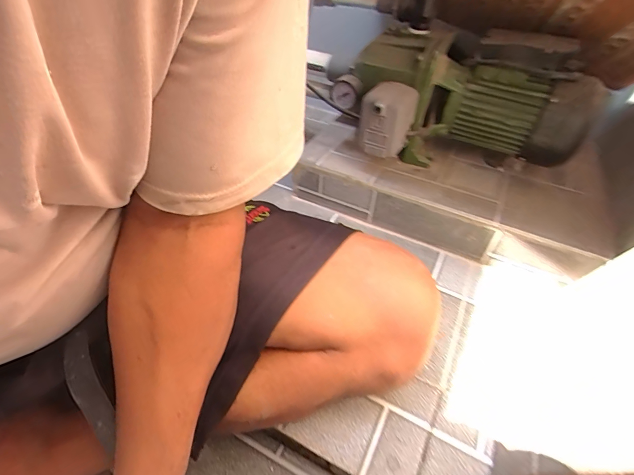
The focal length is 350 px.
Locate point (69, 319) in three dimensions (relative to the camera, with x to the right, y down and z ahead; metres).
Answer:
(-0.201, 0.067, 0.283)

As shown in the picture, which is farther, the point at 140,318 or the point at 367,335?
the point at 367,335

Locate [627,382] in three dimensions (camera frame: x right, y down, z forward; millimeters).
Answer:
(496, 232, 555)

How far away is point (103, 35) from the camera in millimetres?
144

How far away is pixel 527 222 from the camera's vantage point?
67.2 centimetres

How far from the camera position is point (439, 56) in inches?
20.40

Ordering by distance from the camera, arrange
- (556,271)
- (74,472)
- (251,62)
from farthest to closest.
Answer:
(556,271) > (74,472) > (251,62)

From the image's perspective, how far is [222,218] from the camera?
263 mm

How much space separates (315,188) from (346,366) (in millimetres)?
382

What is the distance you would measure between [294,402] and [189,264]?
15.9cm

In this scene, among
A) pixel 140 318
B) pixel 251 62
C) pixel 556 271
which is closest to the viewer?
pixel 251 62

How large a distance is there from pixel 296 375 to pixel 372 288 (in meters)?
0.104

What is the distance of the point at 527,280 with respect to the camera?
55.1cm

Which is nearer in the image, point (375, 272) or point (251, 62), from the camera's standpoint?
point (251, 62)

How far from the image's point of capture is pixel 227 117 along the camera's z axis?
0.205m

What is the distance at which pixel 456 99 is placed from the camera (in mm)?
552

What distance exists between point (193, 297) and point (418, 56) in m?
0.481

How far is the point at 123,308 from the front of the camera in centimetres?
26.4

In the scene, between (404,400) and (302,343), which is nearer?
(302,343)

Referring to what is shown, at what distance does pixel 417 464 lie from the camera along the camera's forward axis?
0.365m

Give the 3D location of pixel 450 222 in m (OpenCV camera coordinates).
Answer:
(0.211, -0.023, 0.548)

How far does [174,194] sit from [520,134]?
53.4 cm

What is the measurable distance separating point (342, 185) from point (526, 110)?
308 millimetres
